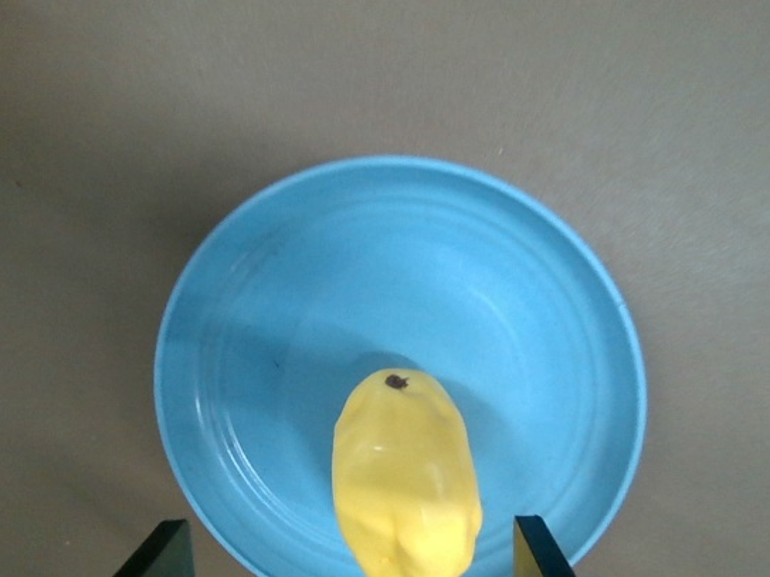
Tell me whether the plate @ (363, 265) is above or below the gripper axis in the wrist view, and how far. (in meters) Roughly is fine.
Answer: up: 0.08
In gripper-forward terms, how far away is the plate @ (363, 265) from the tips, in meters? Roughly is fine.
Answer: 0.07
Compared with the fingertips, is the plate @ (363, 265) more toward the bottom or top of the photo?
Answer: top
